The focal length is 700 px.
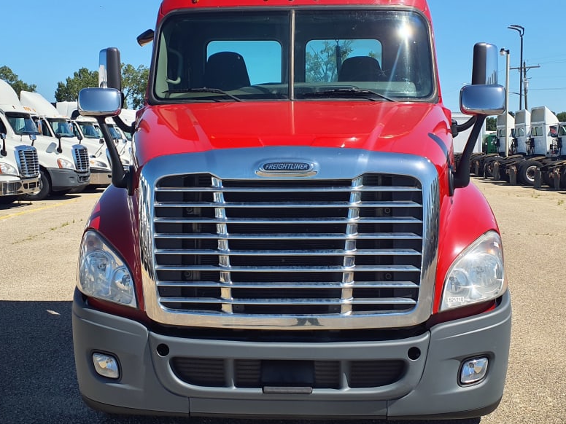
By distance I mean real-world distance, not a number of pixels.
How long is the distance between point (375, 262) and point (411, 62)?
1.82m

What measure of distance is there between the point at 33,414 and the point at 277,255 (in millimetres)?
1972

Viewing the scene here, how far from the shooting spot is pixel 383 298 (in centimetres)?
319

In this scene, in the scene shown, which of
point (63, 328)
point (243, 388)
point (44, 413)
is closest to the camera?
point (243, 388)

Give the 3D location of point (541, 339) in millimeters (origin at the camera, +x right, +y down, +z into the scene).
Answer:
(2076, 1019, 5683)

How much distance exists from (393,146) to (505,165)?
2855 centimetres

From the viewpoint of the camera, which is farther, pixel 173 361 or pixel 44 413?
pixel 44 413

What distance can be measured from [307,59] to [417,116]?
3.08ft

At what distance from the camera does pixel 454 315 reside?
3242mm

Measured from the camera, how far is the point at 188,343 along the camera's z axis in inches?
123

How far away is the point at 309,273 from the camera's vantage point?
320cm

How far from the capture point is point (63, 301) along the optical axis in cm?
691

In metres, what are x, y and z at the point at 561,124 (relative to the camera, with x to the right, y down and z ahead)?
(12.13, -3.83, 30.30)

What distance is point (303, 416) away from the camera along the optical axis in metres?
3.16

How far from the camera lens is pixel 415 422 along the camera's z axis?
13.2 ft

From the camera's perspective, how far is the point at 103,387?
10.8 feet

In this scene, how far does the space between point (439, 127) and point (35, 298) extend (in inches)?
190

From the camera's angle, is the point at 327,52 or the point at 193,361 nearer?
the point at 193,361

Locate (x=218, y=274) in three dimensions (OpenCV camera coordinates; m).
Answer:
(-0.30, 0.28, 3.21)

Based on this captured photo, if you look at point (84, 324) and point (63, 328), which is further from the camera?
point (63, 328)

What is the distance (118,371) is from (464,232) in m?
1.75

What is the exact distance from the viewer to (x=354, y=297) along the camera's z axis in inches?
127

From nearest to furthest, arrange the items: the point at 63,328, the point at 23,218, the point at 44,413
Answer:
the point at 44,413, the point at 63,328, the point at 23,218
